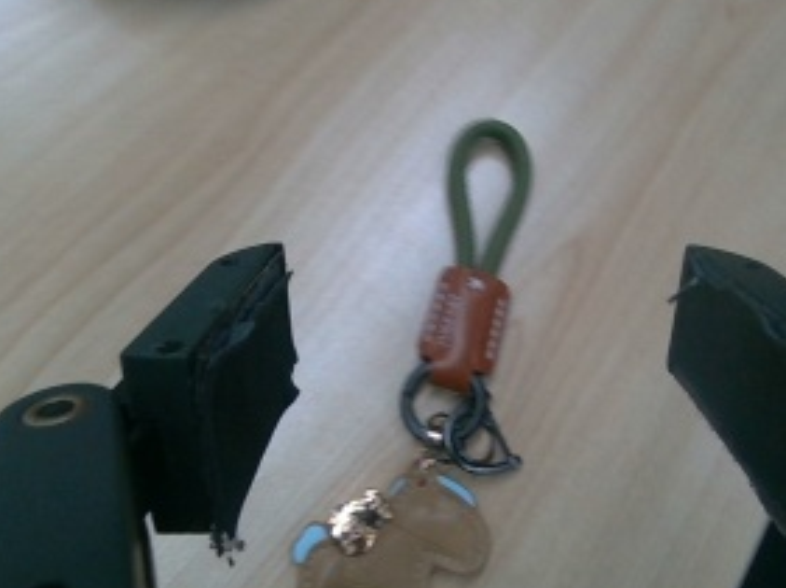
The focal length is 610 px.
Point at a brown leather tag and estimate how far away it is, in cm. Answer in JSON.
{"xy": [471, 298], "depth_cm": 20.3}
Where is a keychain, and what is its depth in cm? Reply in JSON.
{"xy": [406, 530], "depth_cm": 18.1}
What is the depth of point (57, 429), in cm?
6.7
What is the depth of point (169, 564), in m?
0.177
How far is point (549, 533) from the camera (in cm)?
18.7
